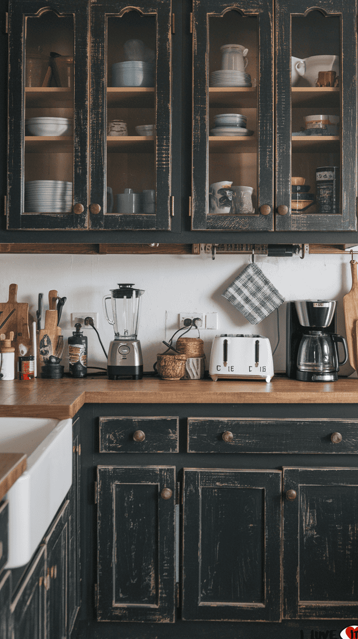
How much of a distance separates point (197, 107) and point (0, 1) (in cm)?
88

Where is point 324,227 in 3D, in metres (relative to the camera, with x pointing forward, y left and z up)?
(2.10, -0.58, 0.36)

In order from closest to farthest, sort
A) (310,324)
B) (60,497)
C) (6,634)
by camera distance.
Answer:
(6,634) → (60,497) → (310,324)

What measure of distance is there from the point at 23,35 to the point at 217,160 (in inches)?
35.4

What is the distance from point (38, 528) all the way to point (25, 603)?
167 mm

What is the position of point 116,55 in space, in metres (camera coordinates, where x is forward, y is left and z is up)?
(2.08, 0.24, 1.04)

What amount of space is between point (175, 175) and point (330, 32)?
2.73ft

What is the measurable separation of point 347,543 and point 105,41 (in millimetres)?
2074

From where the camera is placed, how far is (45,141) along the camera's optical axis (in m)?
2.09

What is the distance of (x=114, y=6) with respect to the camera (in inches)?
81.2

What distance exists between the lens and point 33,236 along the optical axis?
212cm

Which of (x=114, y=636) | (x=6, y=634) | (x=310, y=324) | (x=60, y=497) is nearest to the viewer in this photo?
(x=6, y=634)

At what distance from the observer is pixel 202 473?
6.19 ft

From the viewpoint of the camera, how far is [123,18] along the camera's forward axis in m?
2.07

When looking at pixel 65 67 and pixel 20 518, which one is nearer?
pixel 20 518

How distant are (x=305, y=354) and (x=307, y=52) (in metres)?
1.20

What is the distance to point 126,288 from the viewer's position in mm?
2273

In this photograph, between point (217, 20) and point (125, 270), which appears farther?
point (125, 270)

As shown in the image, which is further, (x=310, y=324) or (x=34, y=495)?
(x=310, y=324)

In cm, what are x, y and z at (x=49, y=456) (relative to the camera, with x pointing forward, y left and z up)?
(128, 31, -33)

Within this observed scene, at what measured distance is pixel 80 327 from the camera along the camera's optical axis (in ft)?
7.74

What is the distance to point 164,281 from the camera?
2445 millimetres

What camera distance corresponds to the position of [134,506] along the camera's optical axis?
188 cm
